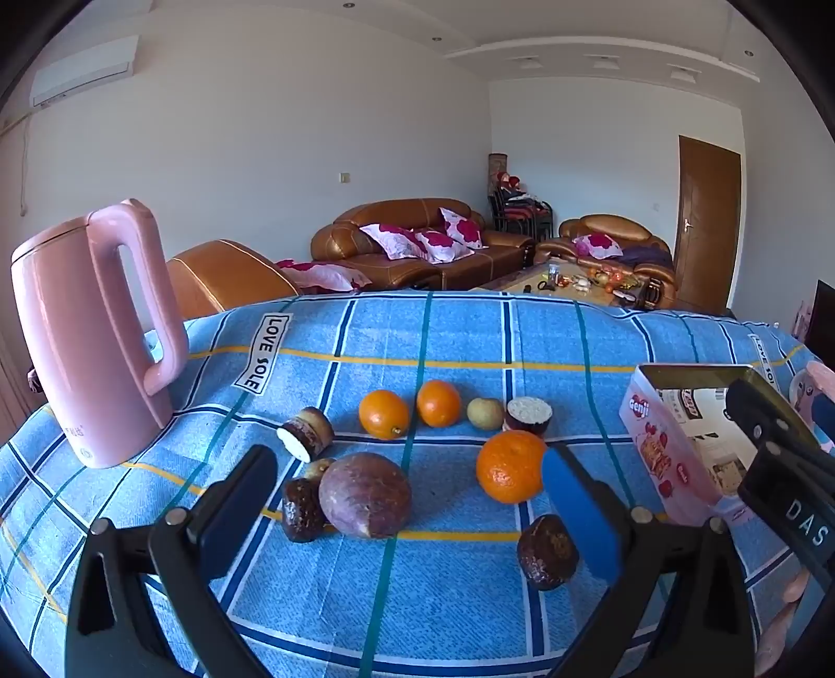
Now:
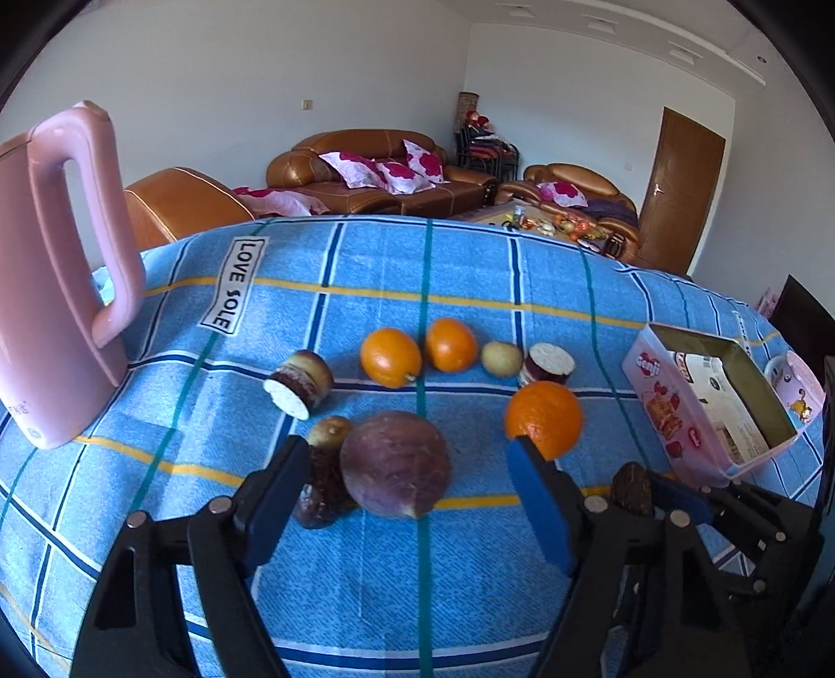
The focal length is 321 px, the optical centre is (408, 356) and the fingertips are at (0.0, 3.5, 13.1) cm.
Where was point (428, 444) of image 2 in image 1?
[383, 477]
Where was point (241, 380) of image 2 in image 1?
[262, 430]
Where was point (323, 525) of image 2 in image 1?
[305, 541]
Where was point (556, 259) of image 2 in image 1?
[549, 317]
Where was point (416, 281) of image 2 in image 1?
[415, 349]
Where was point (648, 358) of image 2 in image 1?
[639, 400]
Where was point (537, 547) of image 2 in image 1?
[492, 580]
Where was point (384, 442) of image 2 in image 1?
[348, 473]
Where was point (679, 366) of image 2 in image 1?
[684, 404]
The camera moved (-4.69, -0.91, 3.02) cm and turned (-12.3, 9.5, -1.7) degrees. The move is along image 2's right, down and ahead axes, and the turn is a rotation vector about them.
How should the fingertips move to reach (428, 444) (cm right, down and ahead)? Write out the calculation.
Same point in image 1: (383, 477)
Lens distortion: small
Without the rotation = (383, 477) rotated by (12.3, -9.5, 1.7) degrees = (328, 404)
Shift in x = 328 − 428 = -100 px
Pixels from centre = 328 − 408 = -80 px
Depth = (focal length × move right − pixels from centre × move ahead) / shift = (321 × (-4.69) − (-80) × 3.02) / (-100) = (-1505.49 − (-241.6)) / (-100) = -1263.89 / (-100) = 12.6 cm
Right of the camera = (x − centre x) × depth / focal length = (428 − 408) × 12.6 / 321 = 0.8 cm
Down from the camera = (y − centre y) × depth / focal length = (444 − 356) × 12.6 / 321 = 3.5 cm
Offset = (right, down, depth) − fingertips = (0.8, 3.5, 12.6) − (0.0, 3.5, 13.1) = (0.8, 0.0, -0.5) cm
Would the fingertips close on that exact spot? yes
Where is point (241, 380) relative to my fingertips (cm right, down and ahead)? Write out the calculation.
Same point in image 1: (262, 430)
Lens distortion: large, but it has little effect on this depth
Without the rotation = (262, 430) rotated by (12.3, -9.5, 1.7) degrees = (195, 358)
Shift in x = 195 − 241 = -46 px
Pixels from centre = 195 − 408 = -213 px
Depth = (focal length × move right − pixels from centre × move ahead) / shift = (321 × (-4.69) − (-213) × 3.02) / (-46) = (-1505.49 − (-643.26)) / (-46) = -862.23 / (-46) = 18.7 cm
Right of the camera ≈ -10.7 cm
Down from the camera ≈ 1.5 cm
Offset = (right, down, depth) − fingertips = (-10.7, 1.5, 18.7) − (0.0, 3.5, 13.1) = (-10.7, -2.0, 5.6) cm
Would the fingertips close on that exact spot? no
